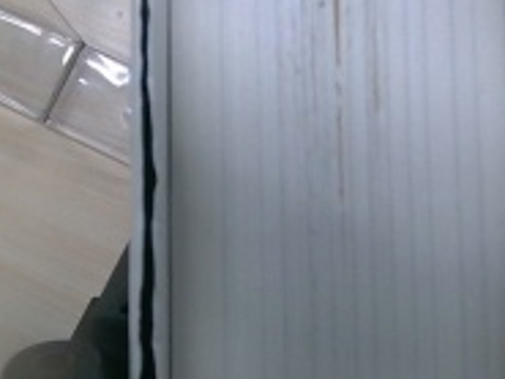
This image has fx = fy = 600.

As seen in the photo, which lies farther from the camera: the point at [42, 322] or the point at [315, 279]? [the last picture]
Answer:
The point at [42, 322]
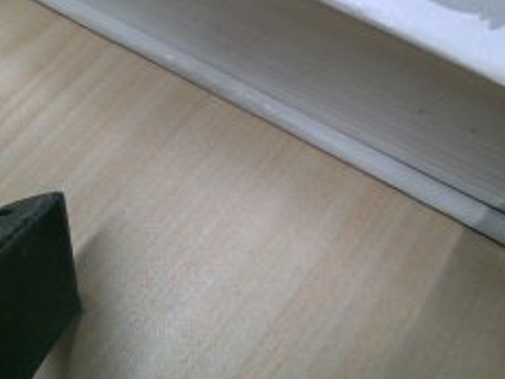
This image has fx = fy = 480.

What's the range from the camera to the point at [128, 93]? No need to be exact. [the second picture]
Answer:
5 in
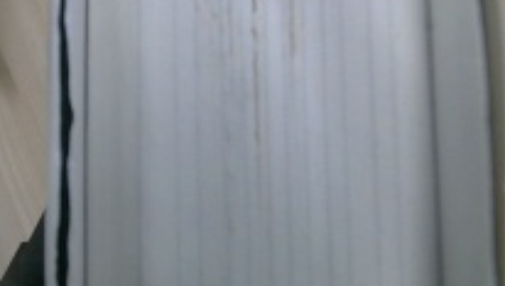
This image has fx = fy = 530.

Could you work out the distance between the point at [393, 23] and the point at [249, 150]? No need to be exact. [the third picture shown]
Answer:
1 in
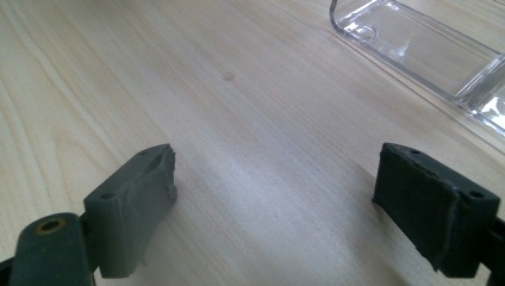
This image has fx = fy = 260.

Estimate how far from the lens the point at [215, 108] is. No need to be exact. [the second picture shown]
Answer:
5 in
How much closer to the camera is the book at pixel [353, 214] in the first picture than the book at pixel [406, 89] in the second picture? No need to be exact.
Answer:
1 in
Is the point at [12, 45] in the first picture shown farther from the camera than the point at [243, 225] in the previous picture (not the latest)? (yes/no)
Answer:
Yes
